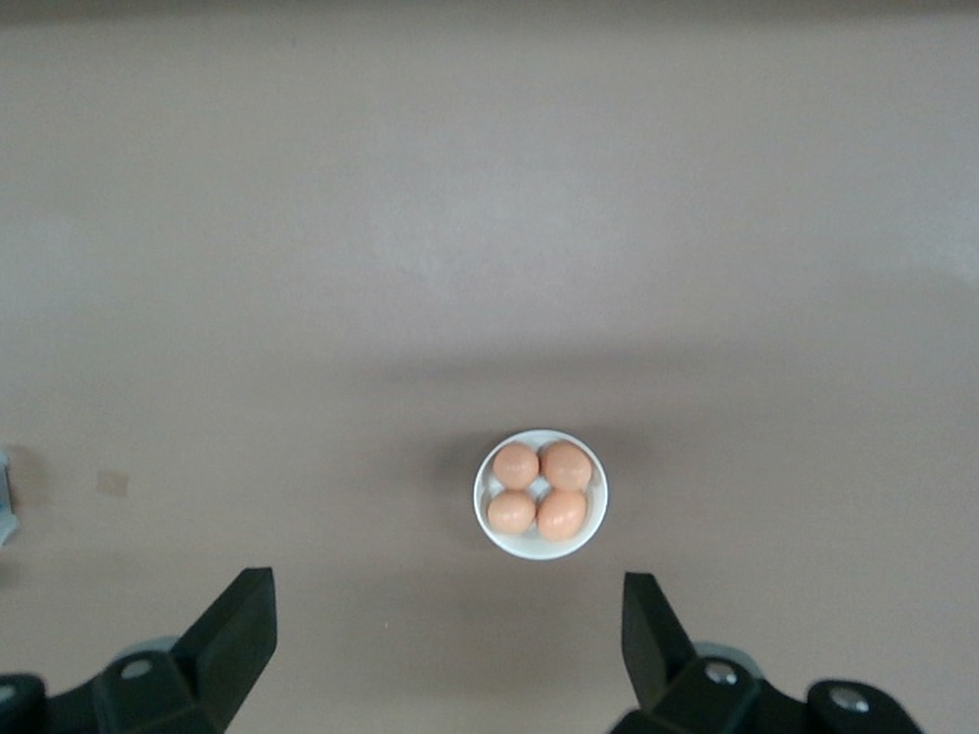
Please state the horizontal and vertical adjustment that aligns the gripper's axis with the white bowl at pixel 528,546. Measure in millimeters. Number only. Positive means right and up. (47, -147)
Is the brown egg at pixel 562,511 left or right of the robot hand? right
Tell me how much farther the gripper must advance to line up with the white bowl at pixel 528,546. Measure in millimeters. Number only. 366
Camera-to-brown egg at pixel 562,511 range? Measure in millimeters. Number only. 528
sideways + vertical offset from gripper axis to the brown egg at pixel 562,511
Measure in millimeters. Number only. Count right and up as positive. (75, -109)
